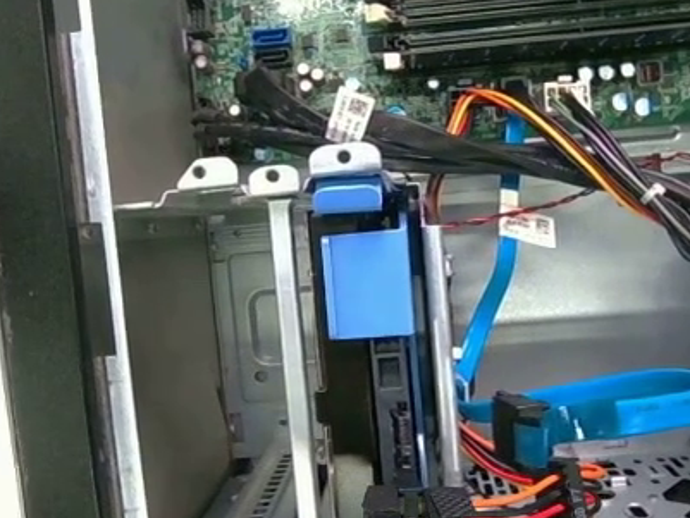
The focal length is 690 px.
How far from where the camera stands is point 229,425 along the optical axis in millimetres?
330

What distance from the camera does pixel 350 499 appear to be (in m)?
0.177

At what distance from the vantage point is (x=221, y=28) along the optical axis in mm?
307

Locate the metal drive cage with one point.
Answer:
(276,353)

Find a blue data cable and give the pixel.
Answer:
(599, 403)

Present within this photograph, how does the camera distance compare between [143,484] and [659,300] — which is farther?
[659,300]

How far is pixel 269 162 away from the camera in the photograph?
0.308 m

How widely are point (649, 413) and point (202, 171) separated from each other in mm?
136

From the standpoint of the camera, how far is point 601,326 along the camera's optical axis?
12.55 inches

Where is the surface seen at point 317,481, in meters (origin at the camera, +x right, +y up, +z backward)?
(-0.007, -0.058, -0.178)

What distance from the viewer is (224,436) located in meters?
0.319

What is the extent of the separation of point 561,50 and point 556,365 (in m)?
0.144

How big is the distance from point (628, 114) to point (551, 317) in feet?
0.324

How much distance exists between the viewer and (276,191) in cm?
16.7

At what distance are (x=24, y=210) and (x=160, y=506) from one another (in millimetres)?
115

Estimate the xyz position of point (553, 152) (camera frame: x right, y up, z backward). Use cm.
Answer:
(7.8, 4.0, -25.2)

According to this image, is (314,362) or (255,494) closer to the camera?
(314,362)

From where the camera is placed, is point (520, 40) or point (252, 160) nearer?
point (520, 40)

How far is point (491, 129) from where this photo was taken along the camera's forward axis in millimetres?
280

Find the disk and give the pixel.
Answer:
(400, 413)
